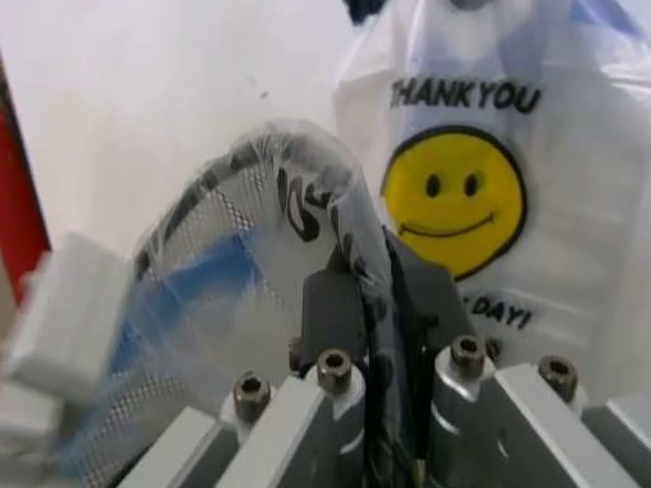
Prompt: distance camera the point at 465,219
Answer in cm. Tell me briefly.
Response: The camera is 38.8 cm from the point at 465,219.

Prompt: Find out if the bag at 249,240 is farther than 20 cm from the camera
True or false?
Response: false

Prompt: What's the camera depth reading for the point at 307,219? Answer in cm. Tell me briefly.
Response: Maybe 13.4 cm.

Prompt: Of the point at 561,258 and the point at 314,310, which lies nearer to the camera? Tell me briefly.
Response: It's the point at 314,310.

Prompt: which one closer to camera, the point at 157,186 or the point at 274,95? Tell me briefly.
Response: Should be the point at 274,95.

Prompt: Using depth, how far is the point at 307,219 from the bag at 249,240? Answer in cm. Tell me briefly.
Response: Around 3.3 cm, point to point.

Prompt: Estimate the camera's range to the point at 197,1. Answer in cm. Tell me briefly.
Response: 49.7 cm or so.

